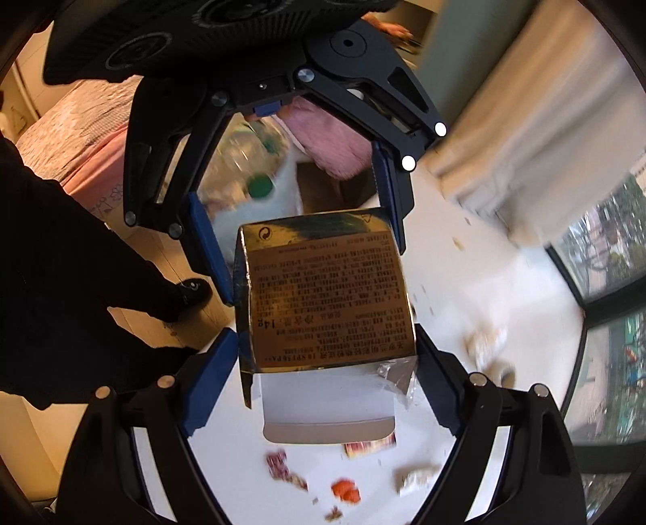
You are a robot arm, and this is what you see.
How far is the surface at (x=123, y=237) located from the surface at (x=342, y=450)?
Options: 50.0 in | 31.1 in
50.0 in
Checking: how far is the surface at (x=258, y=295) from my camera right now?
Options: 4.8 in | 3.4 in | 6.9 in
4.8 in
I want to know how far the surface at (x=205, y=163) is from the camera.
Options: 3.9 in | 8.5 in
3.9 in
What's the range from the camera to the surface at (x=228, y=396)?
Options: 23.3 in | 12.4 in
12.4 in
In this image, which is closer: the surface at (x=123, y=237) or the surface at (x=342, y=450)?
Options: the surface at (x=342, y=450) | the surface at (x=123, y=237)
the surface at (x=342, y=450)
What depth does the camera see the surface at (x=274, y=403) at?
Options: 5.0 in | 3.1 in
5.0 in
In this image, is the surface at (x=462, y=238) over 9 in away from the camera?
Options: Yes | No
Yes
